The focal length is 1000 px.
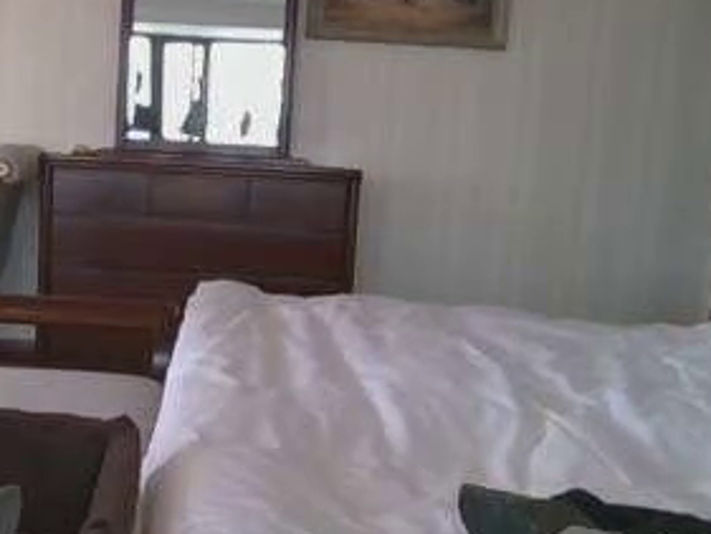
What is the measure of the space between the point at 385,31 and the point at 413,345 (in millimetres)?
2573

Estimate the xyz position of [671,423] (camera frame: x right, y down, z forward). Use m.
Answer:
(0.367, 0.186, 1.253)

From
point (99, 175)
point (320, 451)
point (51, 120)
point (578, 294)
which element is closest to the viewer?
point (320, 451)

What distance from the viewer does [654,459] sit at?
1.128 m

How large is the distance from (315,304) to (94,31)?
225.6 centimetres

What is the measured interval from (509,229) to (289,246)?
3.375 ft

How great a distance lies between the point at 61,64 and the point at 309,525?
3.310m

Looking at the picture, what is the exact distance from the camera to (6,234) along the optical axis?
3451 mm

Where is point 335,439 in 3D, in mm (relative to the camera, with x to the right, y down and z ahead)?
(-23, 182, 1065)

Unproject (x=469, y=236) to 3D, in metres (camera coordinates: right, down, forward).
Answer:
(0.437, -0.119, 4.096)

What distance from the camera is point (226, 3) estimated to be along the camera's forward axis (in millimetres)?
3811

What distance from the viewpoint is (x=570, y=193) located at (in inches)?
163.07

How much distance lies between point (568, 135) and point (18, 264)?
219.3cm

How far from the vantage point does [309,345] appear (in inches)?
60.70

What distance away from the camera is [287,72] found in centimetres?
387.7

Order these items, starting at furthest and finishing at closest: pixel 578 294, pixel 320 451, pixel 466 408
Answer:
pixel 578 294
pixel 466 408
pixel 320 451

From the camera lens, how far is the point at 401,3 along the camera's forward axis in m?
3.941

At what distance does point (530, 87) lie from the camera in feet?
13.355

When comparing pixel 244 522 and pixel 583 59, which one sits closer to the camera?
pixel 244 522

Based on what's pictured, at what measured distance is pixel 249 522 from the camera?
734 mm

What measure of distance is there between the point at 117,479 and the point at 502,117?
3.454 metres

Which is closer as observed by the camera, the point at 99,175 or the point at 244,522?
the point at 244,522
